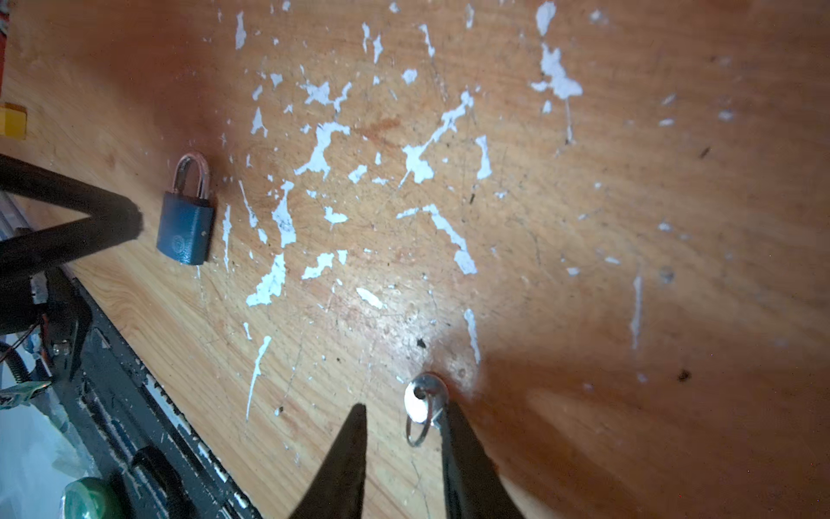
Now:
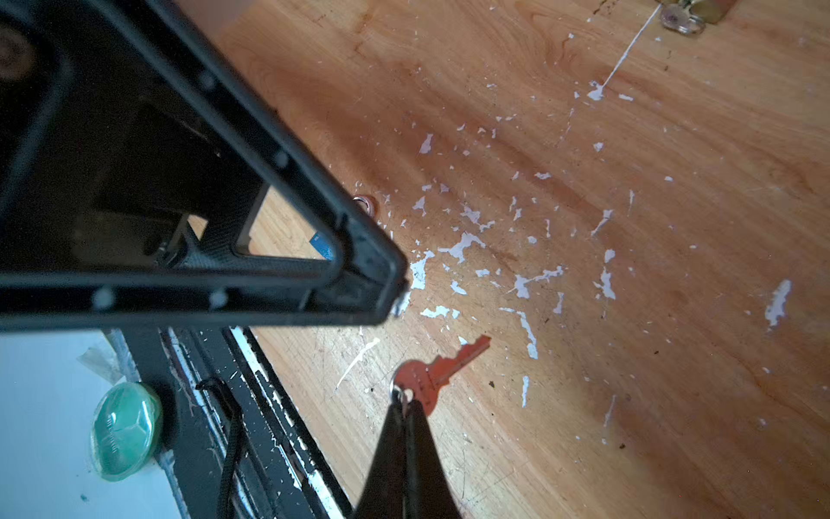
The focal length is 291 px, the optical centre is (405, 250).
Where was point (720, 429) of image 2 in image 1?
out of view
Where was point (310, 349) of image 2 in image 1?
[209, 380]
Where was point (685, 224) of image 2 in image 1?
out of view
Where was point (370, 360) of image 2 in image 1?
[268, 370]
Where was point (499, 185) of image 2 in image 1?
[339, 21]
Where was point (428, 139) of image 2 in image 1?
[240, 22]
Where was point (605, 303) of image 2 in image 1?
[565, 111]
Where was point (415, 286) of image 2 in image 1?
[285, 241]
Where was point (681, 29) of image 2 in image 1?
out of view
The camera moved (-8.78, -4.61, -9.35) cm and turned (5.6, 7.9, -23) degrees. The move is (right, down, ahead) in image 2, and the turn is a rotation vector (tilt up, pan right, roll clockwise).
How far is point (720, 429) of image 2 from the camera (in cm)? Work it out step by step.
In image 1: out of view, so can't triangulate
Estimated depth ≈ 17.1 cm
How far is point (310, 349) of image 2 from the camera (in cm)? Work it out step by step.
In image 1: (209, 380)
Lens distortion: small, but non-square pixels can throw off triangulation
Estimated depth ≈ 25.1 cm
